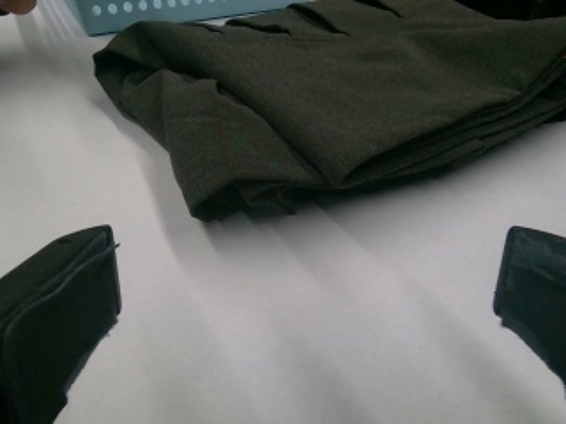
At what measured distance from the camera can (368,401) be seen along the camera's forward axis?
0.125 meters

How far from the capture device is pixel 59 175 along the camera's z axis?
21.1cm

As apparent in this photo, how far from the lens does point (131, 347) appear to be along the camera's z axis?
5.40 inches

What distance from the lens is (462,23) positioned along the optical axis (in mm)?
256

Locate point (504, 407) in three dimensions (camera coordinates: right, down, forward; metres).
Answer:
(0.071, 0.063, 0.125)

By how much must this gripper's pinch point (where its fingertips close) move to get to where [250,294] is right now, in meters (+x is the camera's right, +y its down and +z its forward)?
(-0.019, 0.027, 0.045)

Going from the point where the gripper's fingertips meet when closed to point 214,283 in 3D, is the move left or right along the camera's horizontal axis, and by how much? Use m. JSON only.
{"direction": "left", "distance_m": 0.034}

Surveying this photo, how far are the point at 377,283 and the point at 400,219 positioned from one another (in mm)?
44

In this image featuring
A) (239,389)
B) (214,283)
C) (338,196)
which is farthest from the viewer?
(338,196)

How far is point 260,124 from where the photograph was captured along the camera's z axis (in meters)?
0.181

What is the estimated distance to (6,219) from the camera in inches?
7.26

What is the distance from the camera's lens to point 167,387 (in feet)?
0.416

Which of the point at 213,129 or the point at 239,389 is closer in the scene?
the point at 239,389

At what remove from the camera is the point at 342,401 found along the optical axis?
0.125 metres

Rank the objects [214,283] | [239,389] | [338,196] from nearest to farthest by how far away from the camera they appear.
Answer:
[239,389] < [214,283] < [338,196]

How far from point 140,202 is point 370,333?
12.9 centimetres

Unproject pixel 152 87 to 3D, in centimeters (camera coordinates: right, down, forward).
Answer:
(-7.8, -7.4, 22.6)

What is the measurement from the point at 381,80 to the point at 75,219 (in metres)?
0.179

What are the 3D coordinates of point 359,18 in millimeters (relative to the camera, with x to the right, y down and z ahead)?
(56, -142, 282)

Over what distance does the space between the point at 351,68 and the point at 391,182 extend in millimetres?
73

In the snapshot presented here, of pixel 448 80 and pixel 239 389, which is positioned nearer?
pixel 239 389

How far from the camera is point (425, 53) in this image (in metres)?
0.236

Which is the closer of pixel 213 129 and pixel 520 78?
pixel 213 129

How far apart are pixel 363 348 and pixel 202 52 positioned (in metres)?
0.183

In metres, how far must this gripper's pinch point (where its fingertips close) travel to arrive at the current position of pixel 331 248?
0.069

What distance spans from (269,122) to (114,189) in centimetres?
9.2

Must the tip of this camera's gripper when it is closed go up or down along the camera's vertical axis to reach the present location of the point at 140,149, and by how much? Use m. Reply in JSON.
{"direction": "up", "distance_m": 0.045}
